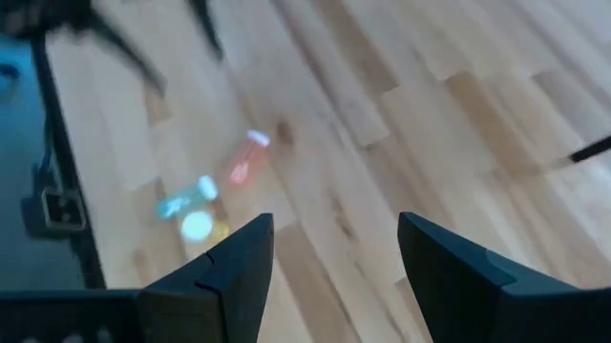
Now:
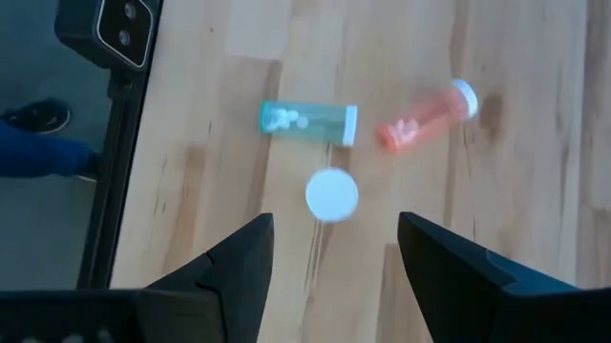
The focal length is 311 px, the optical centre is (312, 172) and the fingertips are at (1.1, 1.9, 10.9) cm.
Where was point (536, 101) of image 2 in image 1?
[303, 113]
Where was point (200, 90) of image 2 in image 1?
[123, 219]
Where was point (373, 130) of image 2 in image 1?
[225, 180]
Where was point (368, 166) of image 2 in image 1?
[233, 200]
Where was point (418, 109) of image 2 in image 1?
[241, 154]
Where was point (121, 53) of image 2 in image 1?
[68, 223]
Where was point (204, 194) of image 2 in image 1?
[154, 273]
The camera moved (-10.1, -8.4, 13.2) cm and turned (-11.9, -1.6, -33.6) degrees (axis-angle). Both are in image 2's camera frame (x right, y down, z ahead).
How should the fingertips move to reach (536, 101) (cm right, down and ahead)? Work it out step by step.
Match in image 1: (303, 113)
Lens distortion: small
Corrected for the turn = (303, 113) rotated by (11.9, 1.6, 33.6) degrees = (367, 54)
Disparity in x = 367 - 536 = -169 px
Pixels from centre = 367 - 312 = 55 px
Depth = (focal length * move right - pixels from centre * move ahead) / disparity = (311 * (-10.1) - 55 * 13.2) / (-169) = (-3141.1 - 726) / (-169) = -3867.1 / (-169) = 22.9 cm
Right of the camera ≈ 16.7 cm
Down from the camera ≈ -5.3 cm
From the fingertips = (right, down, depth) - fingertips = (16.7, -5.3, 22.9) - (1.1, 1.9, 10.9) = (15.6, -7.2, 12.0) cm
Between the fingers? no
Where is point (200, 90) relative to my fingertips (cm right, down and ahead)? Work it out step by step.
Match in image 1: (123, 219)
Lens distortion: small
Corrected for the turn = (123, 219) rotated by (11.9, 1.6, 33.6) degrees = (154, 46)
Disparity in x = 154 - 200 = -46 px
Pixels from centre = 154 - 312 = -158 px
Depth = (focal length * move right - pixels from centre * move ahead) / disparity = (311 * (-10.1) - (-158) * 13.2) / (-46) = (-3141.1 - (-2085.6)) / (-46) = -1055.5 / (-46) = 22.9 cm
Right of the camera = (x - centre x) * depth / focal length = (200 - 312) * 22.9 / 311 = -8.2 cm
Down from the camera = (y - centre y) * depth / focal length = (90 - 172) * 22.9 / 311 = -6.0 cm
From the fingertips = (right, down, depth) - fingertips = (-8.2, -6.0, 22.9) - (1.1, 1.9, 10.9) = (-9.3, -7.9, 12.0) cm
Between the fingers? no
